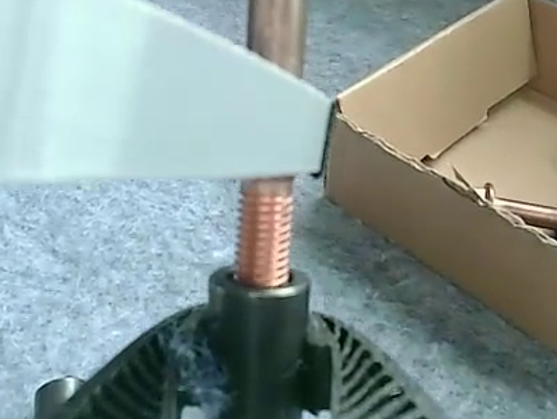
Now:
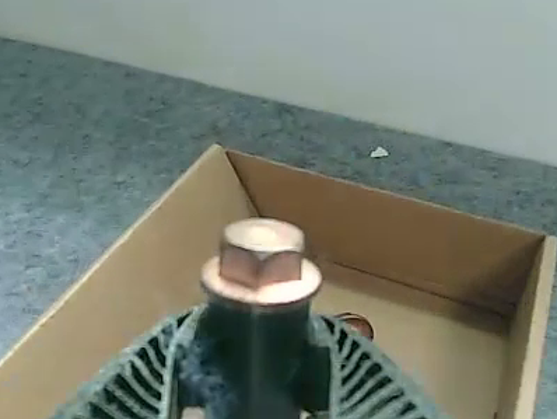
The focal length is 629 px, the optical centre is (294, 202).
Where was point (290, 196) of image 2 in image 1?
out of view
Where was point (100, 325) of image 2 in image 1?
[418, 90]
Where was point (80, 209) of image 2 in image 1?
[370, 31]
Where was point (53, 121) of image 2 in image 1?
out of view
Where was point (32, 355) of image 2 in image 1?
[379, 88]
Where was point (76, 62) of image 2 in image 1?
out of view
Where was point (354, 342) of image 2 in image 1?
on the gripper
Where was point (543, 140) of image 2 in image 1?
out of view
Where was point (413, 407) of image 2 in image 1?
on the gripper
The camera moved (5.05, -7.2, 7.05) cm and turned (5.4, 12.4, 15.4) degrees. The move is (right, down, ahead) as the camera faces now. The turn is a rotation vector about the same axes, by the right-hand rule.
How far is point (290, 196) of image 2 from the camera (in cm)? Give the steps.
In image 1: out of view, so can't triangulate
Depth ≈ 28.6 cm
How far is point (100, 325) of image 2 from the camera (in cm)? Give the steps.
In image 1: (418, 90)
Lens distortion: small
Corrected for the turn = (418, 90) rotated by (-5.4, -12.4, -15.4) degrees = (256, 141)
Disparity in y = 141 - 325 = -184 px
Pixels from centre = 141 - 202 = -61 px
Depth = (focal length · move down - pixels from centre · move ahead) / disparity = (629 · (-7.2) - (-61) · 7.05) / (-184) = (-4528.8 - (-430.05)) / (-184) = -4098.75 / (-184) = 22.3 cm
